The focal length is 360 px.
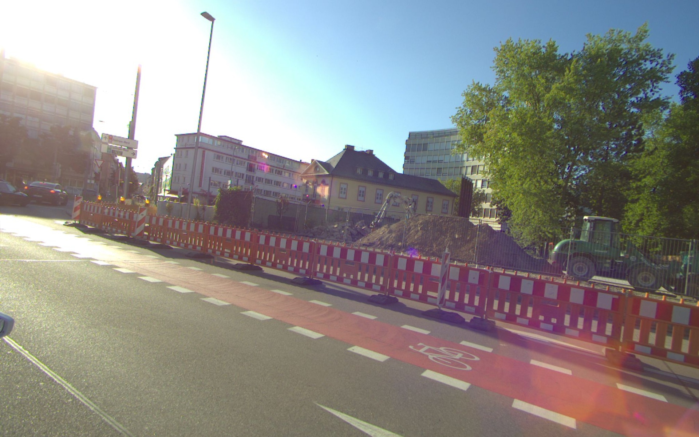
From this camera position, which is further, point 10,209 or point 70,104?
point 70,104

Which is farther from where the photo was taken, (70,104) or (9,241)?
(70,104)

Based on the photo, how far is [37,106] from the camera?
60.2 meters

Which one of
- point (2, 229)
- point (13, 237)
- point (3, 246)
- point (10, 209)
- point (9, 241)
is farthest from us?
point (10, 209)

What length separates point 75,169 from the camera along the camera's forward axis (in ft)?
195

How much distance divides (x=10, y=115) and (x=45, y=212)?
54.3 meters

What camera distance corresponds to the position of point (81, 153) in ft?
194

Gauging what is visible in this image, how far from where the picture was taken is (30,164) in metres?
60.2

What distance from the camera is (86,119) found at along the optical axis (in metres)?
65.5

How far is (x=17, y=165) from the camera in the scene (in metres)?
59.1

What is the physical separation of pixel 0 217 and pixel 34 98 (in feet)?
219

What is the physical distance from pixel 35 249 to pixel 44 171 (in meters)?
70.5

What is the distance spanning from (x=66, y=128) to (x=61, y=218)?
5414cm

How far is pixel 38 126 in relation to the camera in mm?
60569

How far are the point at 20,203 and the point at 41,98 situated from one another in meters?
52.6

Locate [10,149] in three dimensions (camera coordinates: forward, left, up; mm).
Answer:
(54667, 51846, 11483)

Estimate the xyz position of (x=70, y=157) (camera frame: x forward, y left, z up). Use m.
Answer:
(58.87, 46.01, 11.24)

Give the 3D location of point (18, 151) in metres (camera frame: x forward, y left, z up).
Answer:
(55.04, 50.93, 11.34)

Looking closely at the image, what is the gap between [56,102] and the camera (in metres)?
62.3

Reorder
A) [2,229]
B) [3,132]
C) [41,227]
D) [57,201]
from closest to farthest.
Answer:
[2,229] → [41,227] → [57,201] → [3,132]

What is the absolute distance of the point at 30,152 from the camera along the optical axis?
55727 mm

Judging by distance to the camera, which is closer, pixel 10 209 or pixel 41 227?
pixel 41 227

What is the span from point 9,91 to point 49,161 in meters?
12.4
